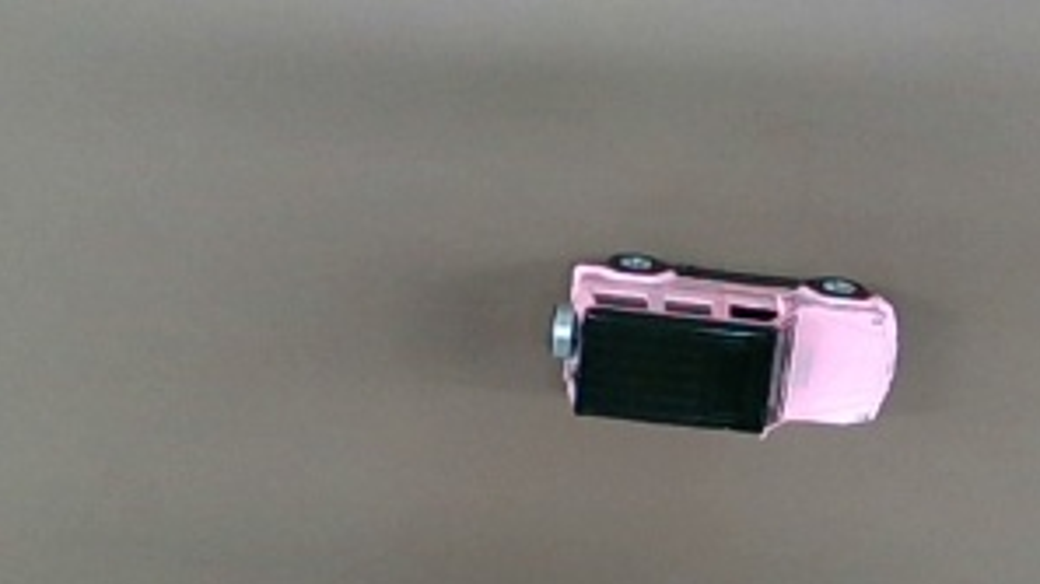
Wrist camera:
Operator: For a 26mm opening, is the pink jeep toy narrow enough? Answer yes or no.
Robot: no
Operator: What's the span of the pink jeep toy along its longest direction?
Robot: 129mm
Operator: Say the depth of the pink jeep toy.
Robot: 486mm
